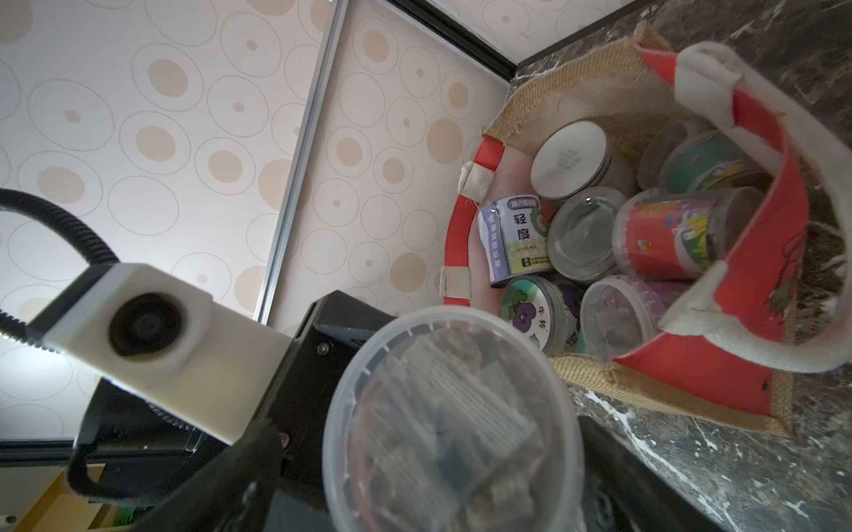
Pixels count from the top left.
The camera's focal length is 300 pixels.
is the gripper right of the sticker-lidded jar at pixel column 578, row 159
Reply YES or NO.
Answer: NO
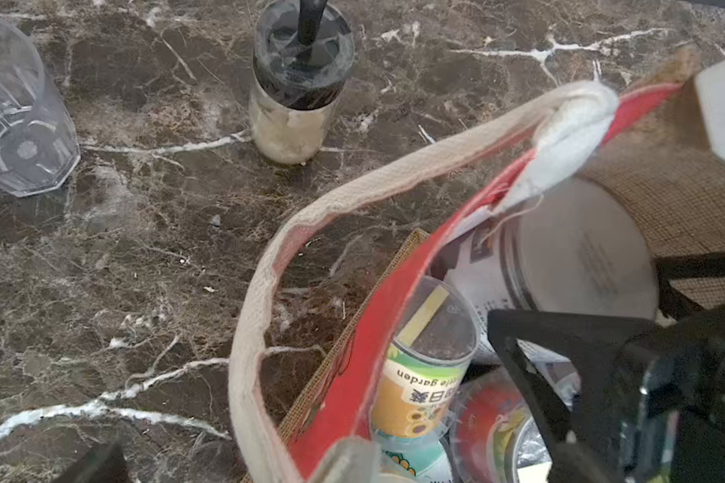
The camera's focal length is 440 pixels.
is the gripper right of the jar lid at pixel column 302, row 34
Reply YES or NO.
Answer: YES
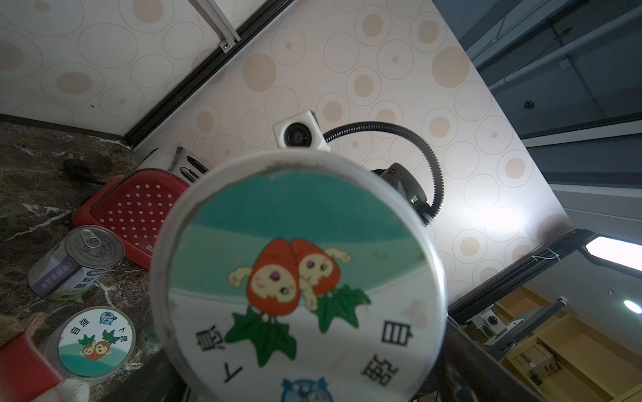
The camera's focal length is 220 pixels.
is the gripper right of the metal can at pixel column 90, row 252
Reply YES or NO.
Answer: YES
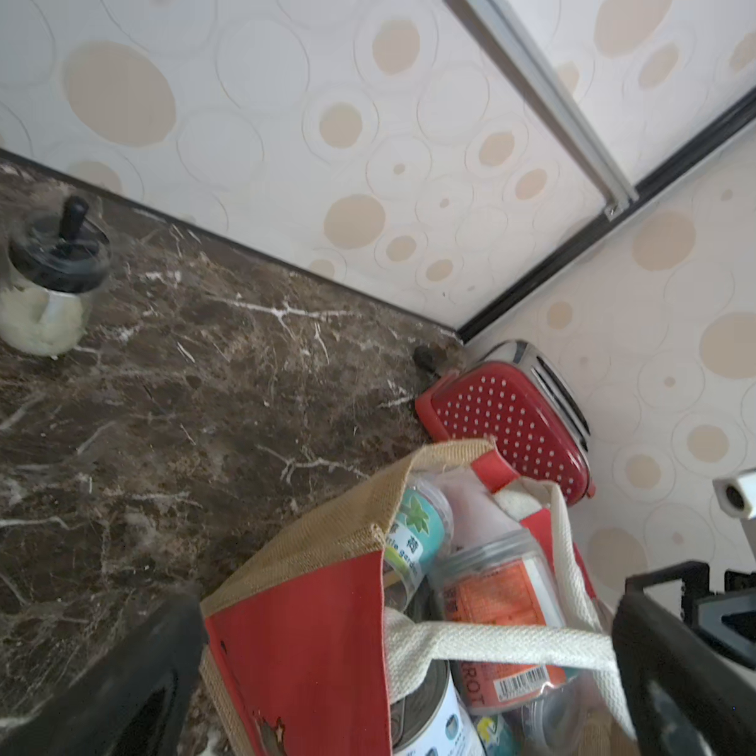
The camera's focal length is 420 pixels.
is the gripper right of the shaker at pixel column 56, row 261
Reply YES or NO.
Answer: YES
